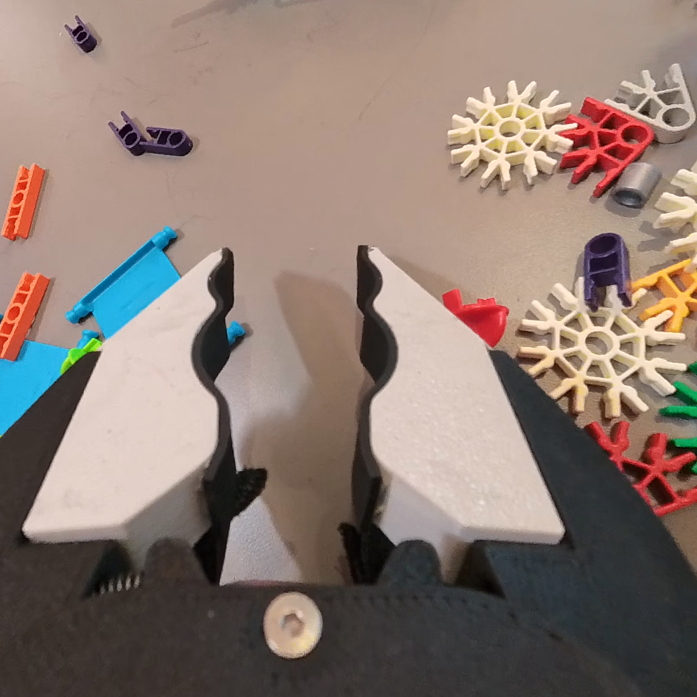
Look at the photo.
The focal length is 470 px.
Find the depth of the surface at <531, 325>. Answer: Depth: 13.6 cm.
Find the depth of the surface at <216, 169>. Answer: Depth: 18.2 cm.
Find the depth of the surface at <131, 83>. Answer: Depth: 20.6 cm.
